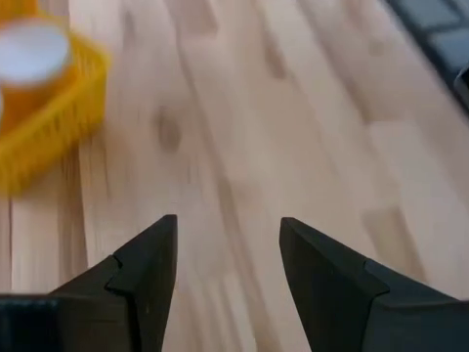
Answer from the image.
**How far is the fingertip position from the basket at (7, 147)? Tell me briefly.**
The distance from the fingertips to the basket at (7, 147) is 12.8 centimetres.

